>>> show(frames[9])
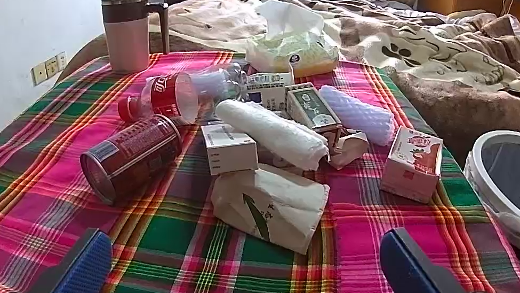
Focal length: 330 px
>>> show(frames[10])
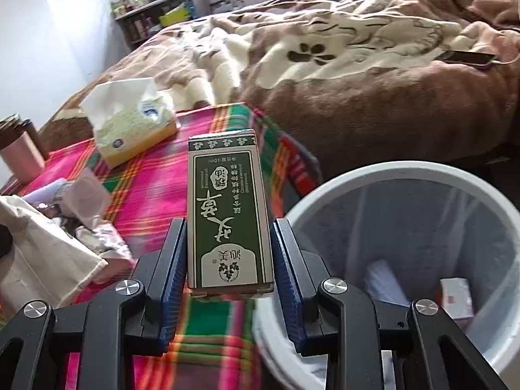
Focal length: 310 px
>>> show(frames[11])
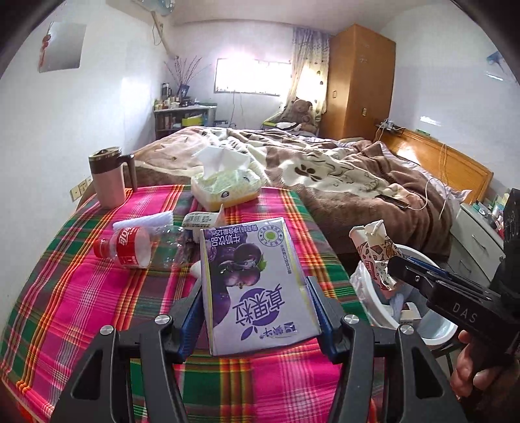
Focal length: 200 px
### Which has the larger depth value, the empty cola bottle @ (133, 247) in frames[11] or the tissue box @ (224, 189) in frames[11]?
The tissue box

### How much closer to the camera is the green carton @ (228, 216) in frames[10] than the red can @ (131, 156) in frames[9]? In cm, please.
14.8 centimetres

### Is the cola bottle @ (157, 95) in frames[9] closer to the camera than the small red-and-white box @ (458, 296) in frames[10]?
No

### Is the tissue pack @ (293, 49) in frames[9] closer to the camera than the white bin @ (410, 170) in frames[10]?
No

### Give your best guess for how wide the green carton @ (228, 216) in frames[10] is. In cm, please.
2.9 centimetres

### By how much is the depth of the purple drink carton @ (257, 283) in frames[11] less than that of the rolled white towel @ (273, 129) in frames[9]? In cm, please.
17.0 centimetres

